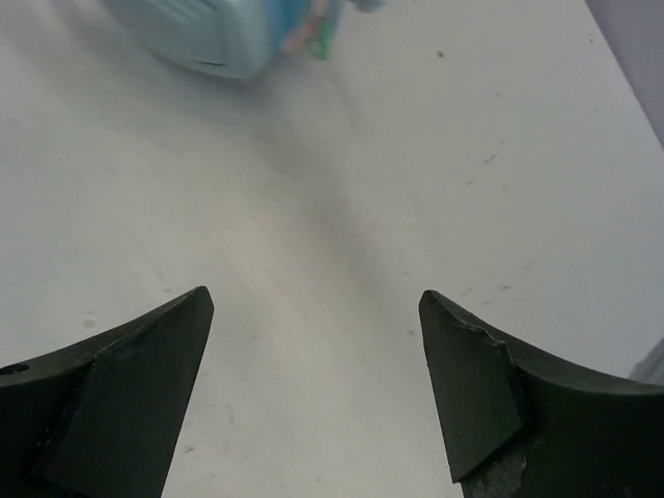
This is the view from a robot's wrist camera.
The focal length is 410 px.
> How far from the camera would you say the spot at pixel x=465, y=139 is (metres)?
0.388
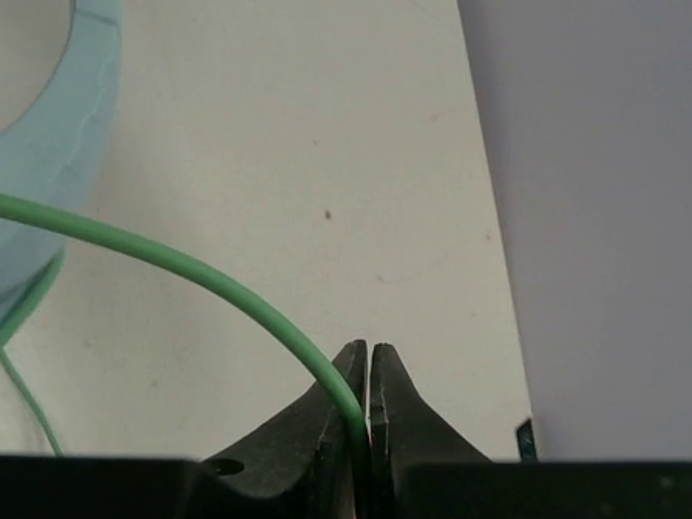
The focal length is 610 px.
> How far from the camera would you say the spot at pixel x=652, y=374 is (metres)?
0.538
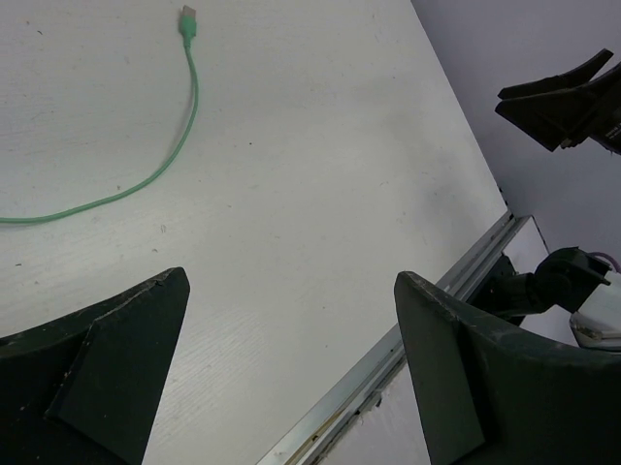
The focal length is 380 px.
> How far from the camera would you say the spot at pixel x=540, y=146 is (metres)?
0.733
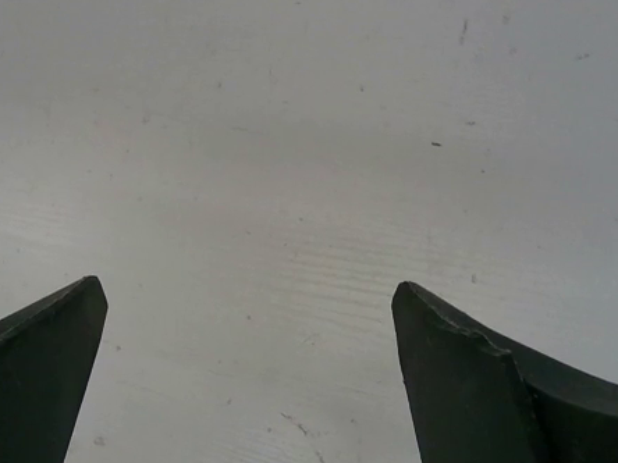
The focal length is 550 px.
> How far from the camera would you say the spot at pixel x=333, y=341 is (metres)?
0.274
